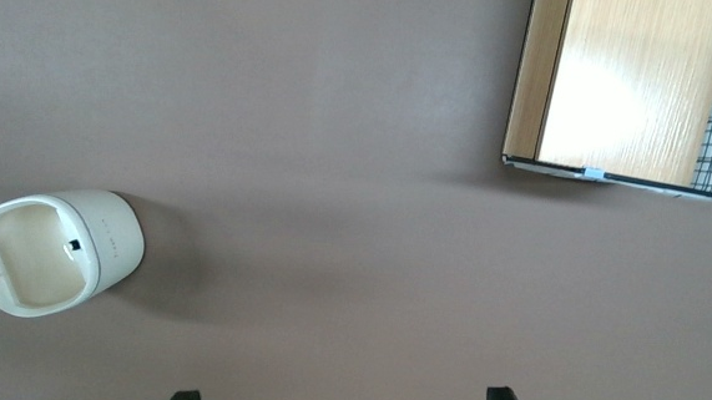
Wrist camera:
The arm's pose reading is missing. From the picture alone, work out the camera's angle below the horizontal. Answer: 82 deg
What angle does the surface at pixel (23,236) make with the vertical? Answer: 8 deg
